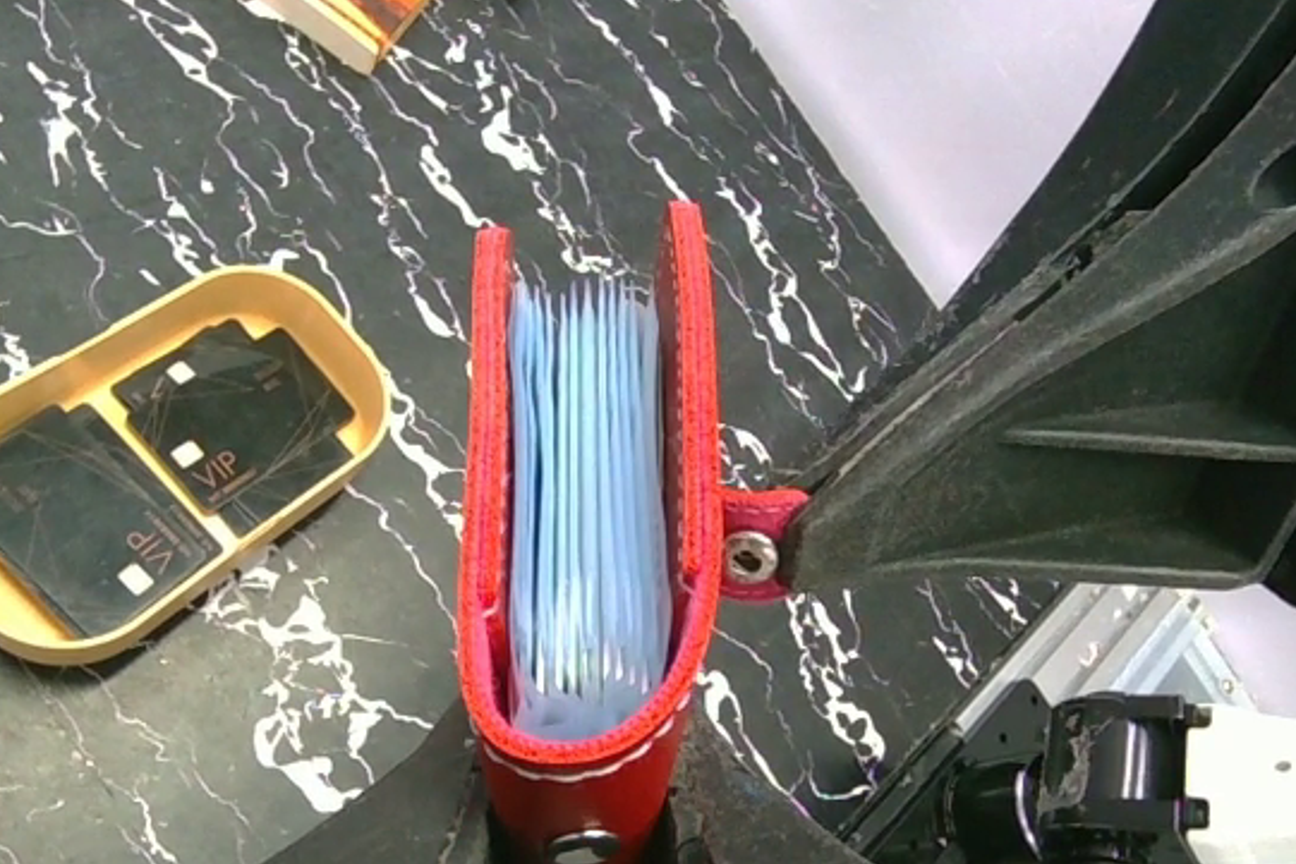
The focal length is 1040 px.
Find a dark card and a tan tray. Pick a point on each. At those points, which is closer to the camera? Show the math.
Dark card: at (73, 515), depth ≈ 40.1 cm
Tan tray: at (257, 295), depth ≈ 46.0 cm
Depths: 40.1 < 46.0
Answer: dark card
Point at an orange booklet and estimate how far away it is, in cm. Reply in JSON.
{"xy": [355, 41], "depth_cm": 54.1}
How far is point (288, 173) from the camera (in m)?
0.514
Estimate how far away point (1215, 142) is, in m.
0.141
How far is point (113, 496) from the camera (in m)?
0.410
